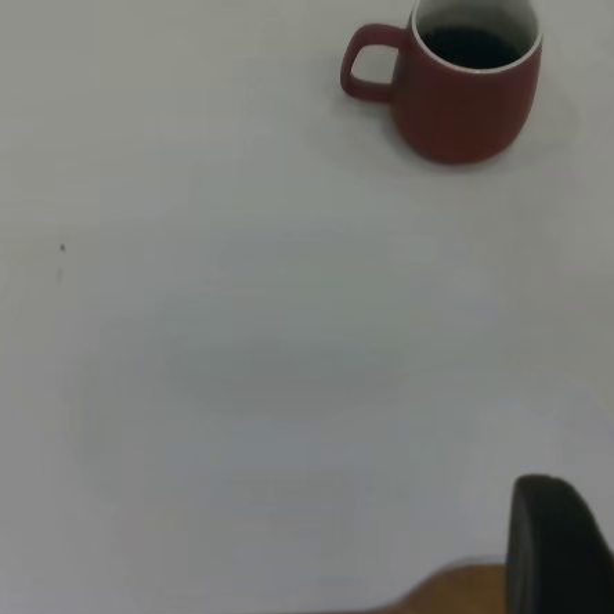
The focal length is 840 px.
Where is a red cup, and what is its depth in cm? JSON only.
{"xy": [457, 114], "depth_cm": 52.6}
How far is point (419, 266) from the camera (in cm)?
54.2
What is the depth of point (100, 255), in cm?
54.3
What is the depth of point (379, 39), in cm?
53.3
